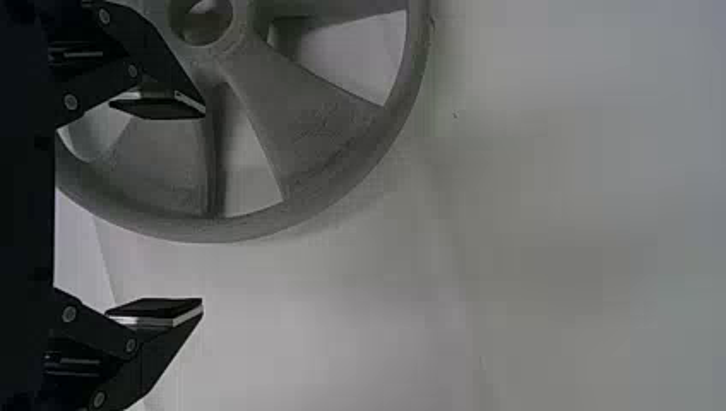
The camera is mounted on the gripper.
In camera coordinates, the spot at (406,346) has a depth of 272 millimetres.
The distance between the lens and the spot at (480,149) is 268 millimetres.
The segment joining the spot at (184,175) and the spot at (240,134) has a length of 51 millimetres.
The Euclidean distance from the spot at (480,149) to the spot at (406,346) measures 154 millimetres.
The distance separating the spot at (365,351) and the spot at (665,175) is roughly 247 millimetres.
